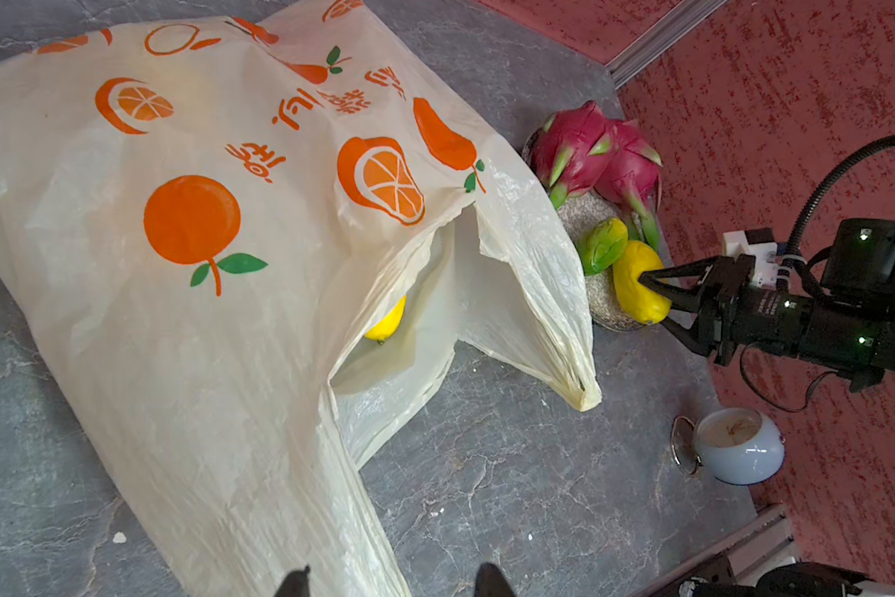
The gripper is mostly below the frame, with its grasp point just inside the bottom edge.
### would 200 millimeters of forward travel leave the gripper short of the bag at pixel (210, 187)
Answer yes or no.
no

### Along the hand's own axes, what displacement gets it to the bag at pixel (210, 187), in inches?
Move the gripper 3.4 inches to the left, 1.5 inches up and 6.7 inches forward.

